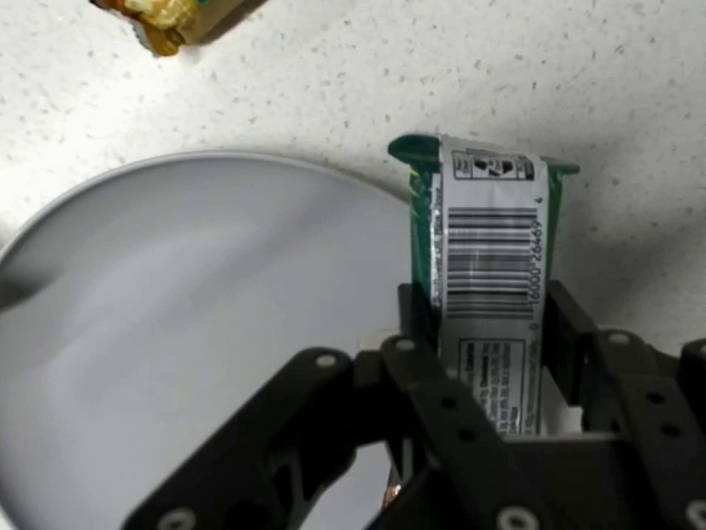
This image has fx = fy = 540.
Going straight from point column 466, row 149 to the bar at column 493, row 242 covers 0.028m.
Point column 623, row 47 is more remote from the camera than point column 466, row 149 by 0.048m.
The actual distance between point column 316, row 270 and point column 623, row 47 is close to 0.151m.
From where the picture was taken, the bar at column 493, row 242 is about 0.151m away.
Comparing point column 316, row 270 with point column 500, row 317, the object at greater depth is point column 316, row 270.
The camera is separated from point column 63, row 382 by 0.264m.
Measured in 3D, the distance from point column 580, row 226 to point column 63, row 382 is 0.248m.
